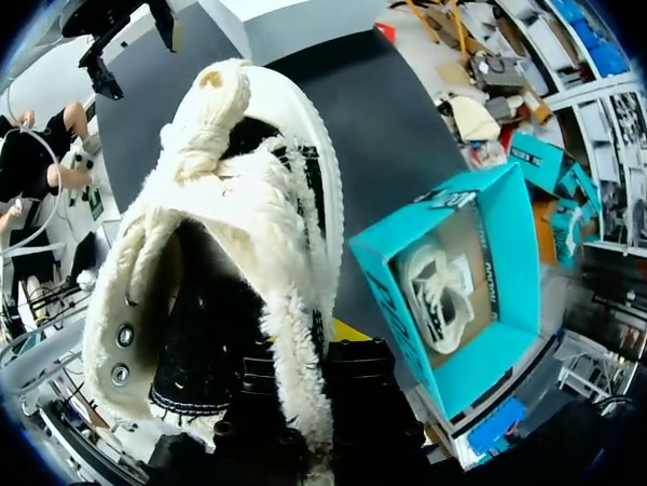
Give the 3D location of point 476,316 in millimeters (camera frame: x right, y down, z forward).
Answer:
(370, 182, 442)

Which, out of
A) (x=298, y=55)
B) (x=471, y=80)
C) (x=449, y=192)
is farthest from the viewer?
(x=471, y=80)

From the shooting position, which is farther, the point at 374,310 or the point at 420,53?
the point at 420,53

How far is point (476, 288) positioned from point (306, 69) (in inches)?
23.14

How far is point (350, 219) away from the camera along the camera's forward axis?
383 mm

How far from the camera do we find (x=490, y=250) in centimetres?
39.0

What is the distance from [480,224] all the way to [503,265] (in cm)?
10.4

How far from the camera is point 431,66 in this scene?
1086mm

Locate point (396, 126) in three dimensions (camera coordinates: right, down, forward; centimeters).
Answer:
(13.7, -21.7, 37.4)

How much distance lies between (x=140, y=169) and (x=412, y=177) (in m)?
0.528

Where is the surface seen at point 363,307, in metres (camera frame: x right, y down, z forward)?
(0.075, 0.119, 0.407)

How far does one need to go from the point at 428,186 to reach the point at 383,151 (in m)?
0.110

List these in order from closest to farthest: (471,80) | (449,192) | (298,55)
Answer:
(449,192) < (298,55) < (471,80)

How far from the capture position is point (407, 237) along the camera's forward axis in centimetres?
24.7

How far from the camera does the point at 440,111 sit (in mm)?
1099

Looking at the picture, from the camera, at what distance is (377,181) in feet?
1.252

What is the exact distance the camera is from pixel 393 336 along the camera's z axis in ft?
1.389

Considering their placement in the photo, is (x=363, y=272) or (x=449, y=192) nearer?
(x=449, y=192)

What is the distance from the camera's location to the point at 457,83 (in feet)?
3.455

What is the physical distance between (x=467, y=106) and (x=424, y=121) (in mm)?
1062

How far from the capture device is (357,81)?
35.5 centimetres

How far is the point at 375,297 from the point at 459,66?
1.714 m

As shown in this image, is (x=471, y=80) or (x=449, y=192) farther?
(x=471, y=80)
